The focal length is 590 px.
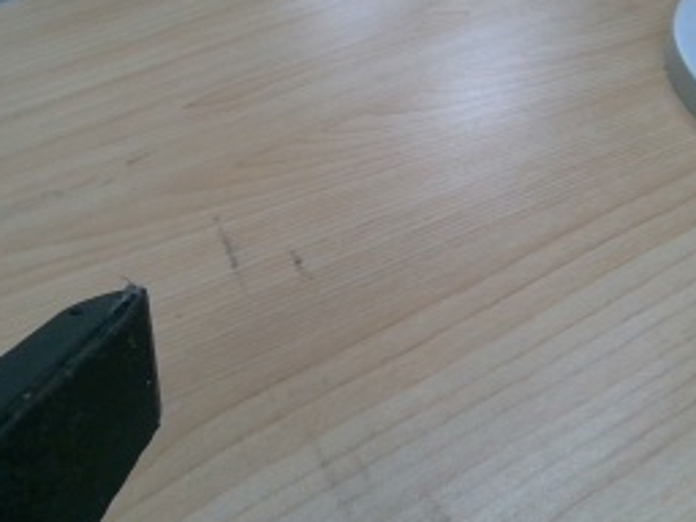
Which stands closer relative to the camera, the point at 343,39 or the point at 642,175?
the point at 642,175

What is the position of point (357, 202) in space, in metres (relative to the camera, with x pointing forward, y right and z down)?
(0.228, 0.004, -0.022)

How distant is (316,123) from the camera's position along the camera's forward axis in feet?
0.866

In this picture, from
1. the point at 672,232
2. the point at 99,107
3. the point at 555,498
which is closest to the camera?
the point at 555,498

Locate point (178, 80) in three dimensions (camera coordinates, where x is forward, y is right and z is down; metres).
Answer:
(0.299, -0.085, -0.090)

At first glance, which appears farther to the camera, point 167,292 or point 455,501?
point 167,292

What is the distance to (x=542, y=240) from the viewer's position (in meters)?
0.205

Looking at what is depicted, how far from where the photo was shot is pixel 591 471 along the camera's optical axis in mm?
152

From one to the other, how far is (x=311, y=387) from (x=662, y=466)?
99 millimetres

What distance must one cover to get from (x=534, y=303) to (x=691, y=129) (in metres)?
0.114

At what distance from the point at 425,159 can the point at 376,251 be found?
5.3 centimetres

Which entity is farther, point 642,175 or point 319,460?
point 642,175

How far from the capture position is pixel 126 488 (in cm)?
16.3

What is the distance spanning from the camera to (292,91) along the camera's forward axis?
28.3 cm

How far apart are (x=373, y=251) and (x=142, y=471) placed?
102mm

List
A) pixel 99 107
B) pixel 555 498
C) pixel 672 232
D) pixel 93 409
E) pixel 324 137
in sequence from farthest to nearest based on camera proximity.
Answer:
pixel 99 107 > pixel 324 137 > pixel 672 232 > pixel 555 498 > pixel 93 409

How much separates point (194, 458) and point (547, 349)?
0.109 meters

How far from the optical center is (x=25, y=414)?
6.3cm

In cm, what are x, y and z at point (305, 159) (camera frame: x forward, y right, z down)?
(24.9, -1.7, -4.3)

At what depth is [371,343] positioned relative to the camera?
185 millimetres

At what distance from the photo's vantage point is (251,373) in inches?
7.21

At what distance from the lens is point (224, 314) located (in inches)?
7.87

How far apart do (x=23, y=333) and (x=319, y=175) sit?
0.399 feet
